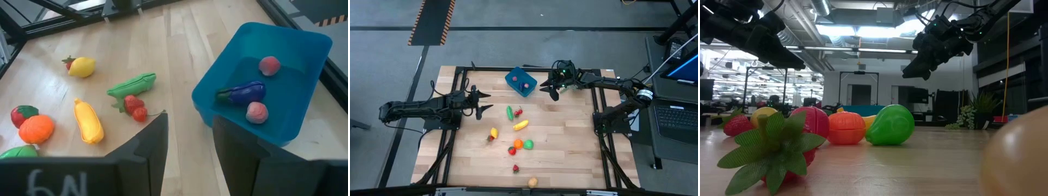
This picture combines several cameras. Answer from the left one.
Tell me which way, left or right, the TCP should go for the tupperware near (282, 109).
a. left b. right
b

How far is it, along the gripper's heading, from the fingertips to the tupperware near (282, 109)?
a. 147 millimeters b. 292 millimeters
a

